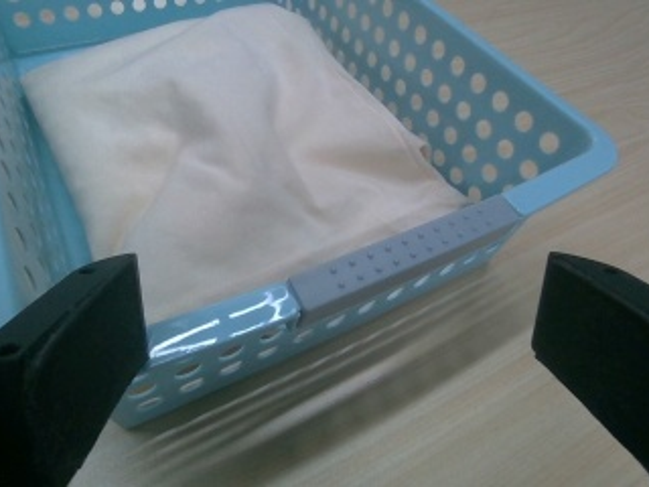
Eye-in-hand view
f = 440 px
Query: Looking at this photo, is the basket seen at x=516, y=122 farther from the camera than the grey studded strip seen at x=402, y=256?
Result: Yes.
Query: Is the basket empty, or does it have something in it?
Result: It has something in it.
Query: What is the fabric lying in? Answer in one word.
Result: Basket
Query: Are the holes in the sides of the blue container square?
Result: No, the holes in its sides are rounded.
